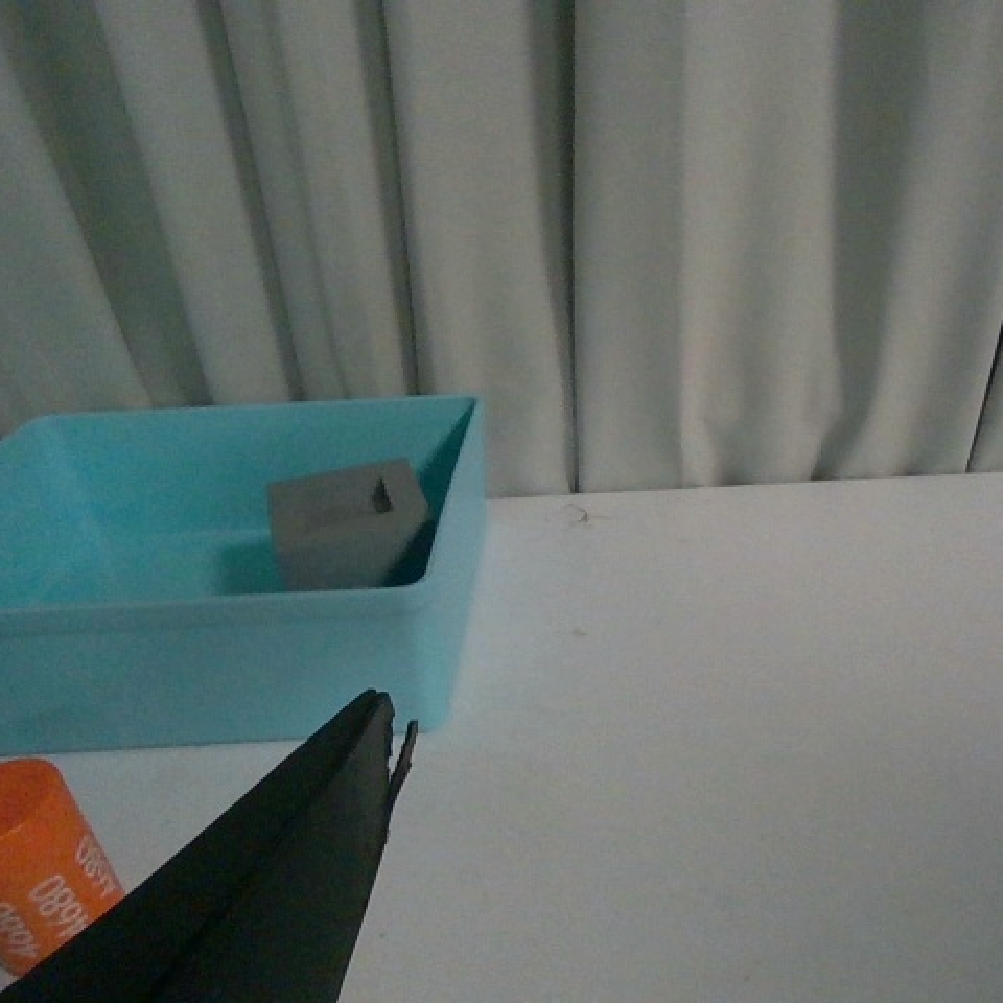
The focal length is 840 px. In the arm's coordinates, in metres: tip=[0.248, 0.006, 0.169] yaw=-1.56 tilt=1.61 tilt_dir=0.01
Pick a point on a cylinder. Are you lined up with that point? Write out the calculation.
Cylinder: pixel (34, 857)
Where the gripper would land if it went straight down: below the image
Offset right in the image ~ -0.242 m
Offset up in the image ~ 0.138 m
Image right, in the arm's axes = (cos(yaw), sin(yaw)) = (cos(-1.56), sin(-1.56)) = (0.011, -1.000)
Image up, in the arm's axes = (-sin(yaw), cos(yaw)) = (1.000, 0.011)
Move = offset right * image right + offset up * image up = -0.242 * (0.011, -1.000) + 0.138 * (1.000, 0.011) = (0.135, 0.244) m
Goal = tip + move = (0.248, 0.006) + (0.135, 0.244) = (0.383, 0.250) m
Length of the move = sqrt(0.135**2 + 0.244**2) = 0.279 m
Lined up (within 0.02 m)? 0.279 >= 0.02, so no
